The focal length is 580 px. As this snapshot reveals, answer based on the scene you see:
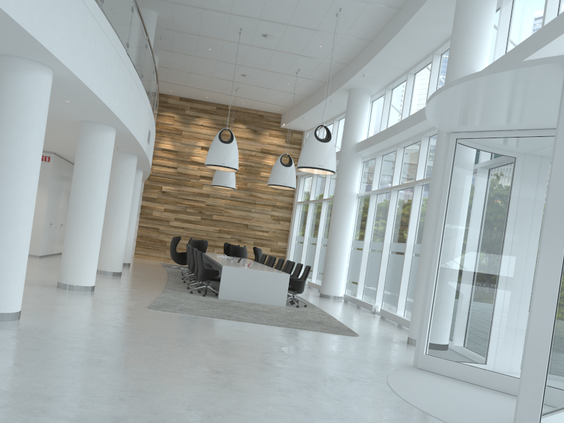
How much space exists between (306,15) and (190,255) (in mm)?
6500

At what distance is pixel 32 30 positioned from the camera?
5.89 m

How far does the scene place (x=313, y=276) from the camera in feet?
68.0

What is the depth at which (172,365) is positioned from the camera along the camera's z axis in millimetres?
5706

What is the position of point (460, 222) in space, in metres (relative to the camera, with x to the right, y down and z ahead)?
(2.28, 0.15, 7.46)

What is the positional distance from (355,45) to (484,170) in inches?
344

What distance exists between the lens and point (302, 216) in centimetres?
2355

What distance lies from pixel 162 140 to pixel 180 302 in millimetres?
13679

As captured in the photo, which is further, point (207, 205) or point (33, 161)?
point (207, 205)

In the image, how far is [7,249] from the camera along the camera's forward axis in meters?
6.69

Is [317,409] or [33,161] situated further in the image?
[33,161]

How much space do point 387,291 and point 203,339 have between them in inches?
307

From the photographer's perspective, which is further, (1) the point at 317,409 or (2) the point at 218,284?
(2) the point at 218,284

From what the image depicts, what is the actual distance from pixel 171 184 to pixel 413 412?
757 inches

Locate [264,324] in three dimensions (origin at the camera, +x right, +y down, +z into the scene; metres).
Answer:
(-0.29, 1.89, 9.52)

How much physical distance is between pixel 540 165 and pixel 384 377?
10.1 feet

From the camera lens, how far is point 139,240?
908 inches

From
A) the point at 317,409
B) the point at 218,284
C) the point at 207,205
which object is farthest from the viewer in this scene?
the point at 207,205

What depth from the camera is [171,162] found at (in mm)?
23436

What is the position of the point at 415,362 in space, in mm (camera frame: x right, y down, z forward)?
(1771, 1997, 7607)

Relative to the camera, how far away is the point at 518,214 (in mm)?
6987

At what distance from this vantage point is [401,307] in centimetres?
1296

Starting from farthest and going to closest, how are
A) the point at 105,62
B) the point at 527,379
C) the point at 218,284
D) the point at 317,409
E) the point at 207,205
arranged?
the point at 207,205 → the point at 218,284 → the point at 105,62 → the point at 317,409 → the point at 527,379
